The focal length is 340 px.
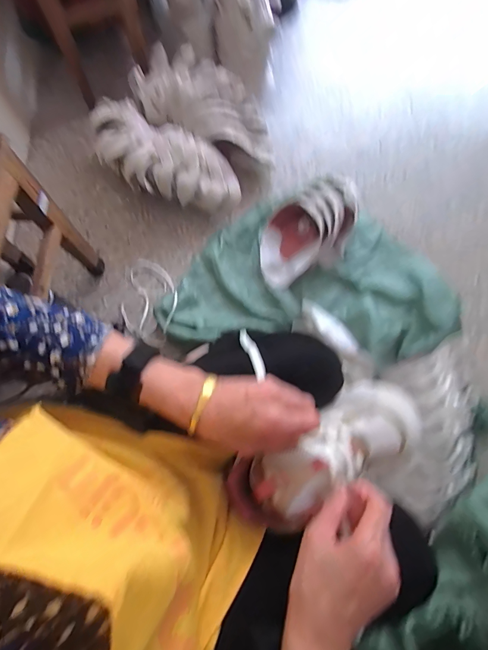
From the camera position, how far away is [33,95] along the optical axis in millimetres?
1274

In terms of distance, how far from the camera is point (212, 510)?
1.194 feet

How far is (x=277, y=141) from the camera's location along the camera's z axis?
1.06 metres

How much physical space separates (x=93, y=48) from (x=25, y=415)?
1.37 m

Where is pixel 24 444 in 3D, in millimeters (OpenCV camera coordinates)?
(-163, 89, 250)

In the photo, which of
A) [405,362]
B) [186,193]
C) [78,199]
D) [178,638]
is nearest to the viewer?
[178,638]

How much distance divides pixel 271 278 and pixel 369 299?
0.26 m

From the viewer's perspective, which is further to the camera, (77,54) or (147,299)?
(77,54)

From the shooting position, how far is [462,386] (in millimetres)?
732

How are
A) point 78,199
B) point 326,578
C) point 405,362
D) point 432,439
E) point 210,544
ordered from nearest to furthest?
point 326,578, point 210,544, point 432,439, point 405,362, point 78,199

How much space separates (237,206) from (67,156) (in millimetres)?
549

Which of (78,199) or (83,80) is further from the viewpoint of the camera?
(83,80)

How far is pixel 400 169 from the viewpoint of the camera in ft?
3.42

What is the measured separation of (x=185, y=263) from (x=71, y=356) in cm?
63.7

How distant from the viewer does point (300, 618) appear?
0.28 m

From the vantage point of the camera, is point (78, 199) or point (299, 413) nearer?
point (299, 413)

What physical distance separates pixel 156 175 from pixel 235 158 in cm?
29.0

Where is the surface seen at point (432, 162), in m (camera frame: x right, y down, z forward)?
(0.593, -0.513, 1.061)

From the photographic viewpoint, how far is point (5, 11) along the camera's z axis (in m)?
1.02

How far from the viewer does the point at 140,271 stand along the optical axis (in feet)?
3.01

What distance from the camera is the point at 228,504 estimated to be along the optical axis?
0.40m

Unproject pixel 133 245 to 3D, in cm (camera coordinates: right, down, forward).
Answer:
(-30.2, -21.9, 92.2)

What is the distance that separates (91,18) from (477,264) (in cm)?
138.3
